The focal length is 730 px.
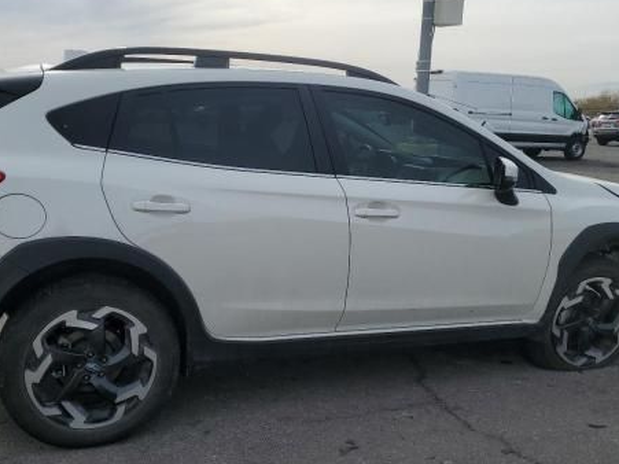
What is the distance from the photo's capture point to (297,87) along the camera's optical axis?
365cm

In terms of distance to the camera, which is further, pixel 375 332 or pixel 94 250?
pixel 375 332

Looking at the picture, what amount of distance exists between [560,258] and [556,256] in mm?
37

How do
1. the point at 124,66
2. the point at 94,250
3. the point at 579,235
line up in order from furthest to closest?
the point at 579,235 > the point at 124,66 > the point at 94,250

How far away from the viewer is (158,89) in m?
3.37

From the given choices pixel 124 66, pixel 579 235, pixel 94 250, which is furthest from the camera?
pixel 579 235

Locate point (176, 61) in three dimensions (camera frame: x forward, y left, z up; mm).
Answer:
(3718, 684, 877)

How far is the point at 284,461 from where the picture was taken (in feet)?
10.4

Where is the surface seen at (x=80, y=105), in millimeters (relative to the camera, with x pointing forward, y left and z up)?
(3207, 1021, 566)

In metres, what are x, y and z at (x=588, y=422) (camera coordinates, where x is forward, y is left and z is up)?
(3.72, -1.41, -0.96)

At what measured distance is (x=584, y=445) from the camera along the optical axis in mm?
3452

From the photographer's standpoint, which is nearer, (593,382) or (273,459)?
(273,459)

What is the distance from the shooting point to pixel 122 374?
3.27 metres

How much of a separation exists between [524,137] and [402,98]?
19084mm

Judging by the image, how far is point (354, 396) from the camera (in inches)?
155

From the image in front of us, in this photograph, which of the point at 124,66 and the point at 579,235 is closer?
the point at 124,66

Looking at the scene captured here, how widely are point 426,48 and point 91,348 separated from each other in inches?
382

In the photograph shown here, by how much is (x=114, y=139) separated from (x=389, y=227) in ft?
4.57

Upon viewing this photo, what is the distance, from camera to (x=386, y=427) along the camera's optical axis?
3.56 metres

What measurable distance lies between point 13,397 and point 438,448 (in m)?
1.91

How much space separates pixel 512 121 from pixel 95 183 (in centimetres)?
2011

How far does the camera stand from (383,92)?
386 centimetres

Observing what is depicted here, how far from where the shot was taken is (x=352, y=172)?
3.64 metres
